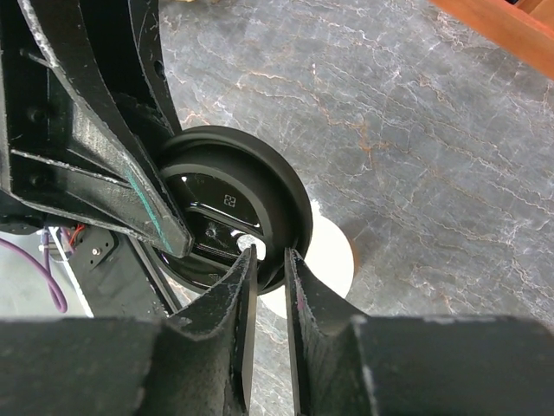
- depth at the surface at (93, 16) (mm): 144
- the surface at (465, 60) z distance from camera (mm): 320
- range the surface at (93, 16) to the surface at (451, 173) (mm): 303
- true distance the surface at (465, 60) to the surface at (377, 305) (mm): 251
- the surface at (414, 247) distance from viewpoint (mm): 326
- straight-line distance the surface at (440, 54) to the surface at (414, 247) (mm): 191
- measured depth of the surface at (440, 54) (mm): 330
